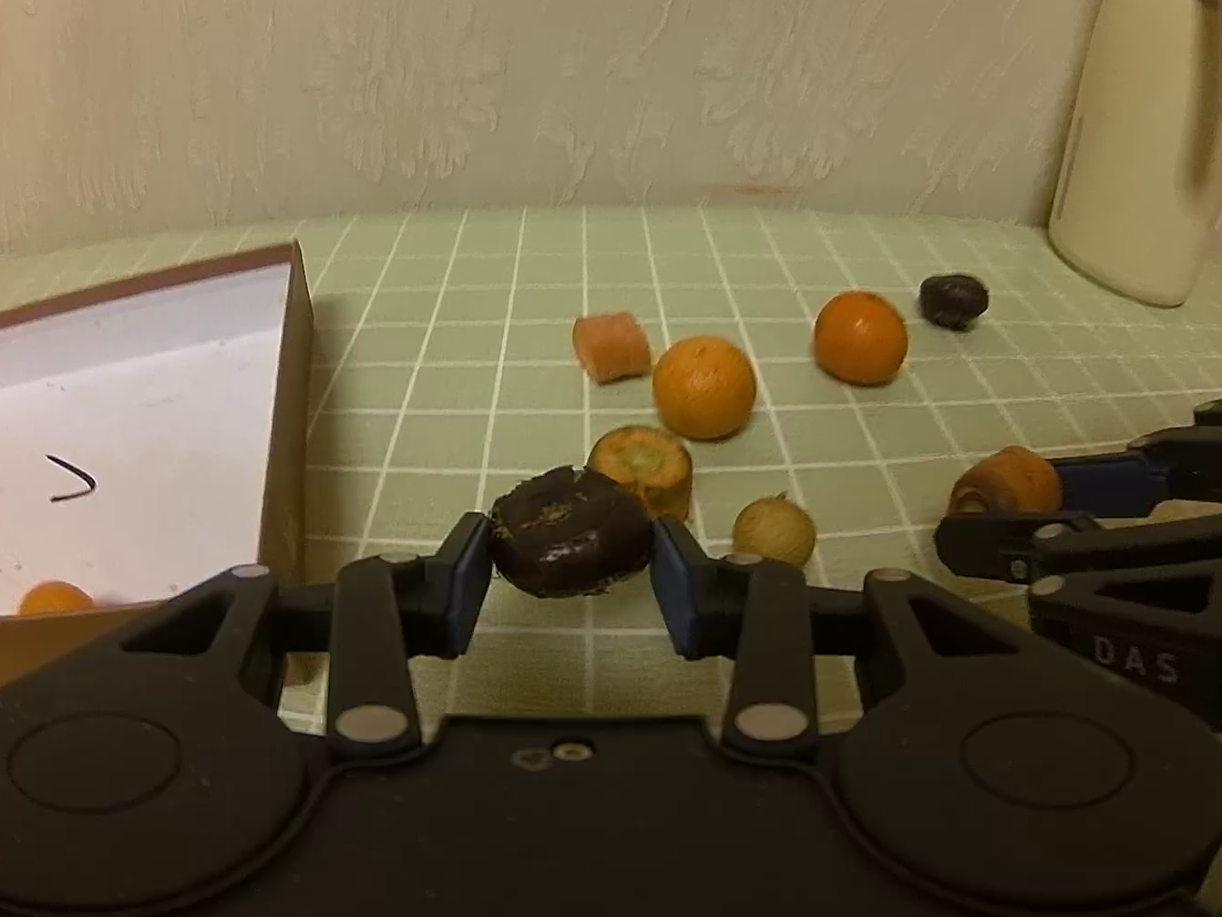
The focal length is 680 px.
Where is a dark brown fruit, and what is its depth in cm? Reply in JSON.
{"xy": [568, 533], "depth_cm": 14.5}
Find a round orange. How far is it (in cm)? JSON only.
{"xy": [704, 389], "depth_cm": 24.4}
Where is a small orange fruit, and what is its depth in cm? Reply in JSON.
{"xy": [861, 340], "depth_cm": 27.1}
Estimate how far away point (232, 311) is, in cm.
31.1
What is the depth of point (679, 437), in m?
0.26
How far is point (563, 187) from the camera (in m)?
0.46
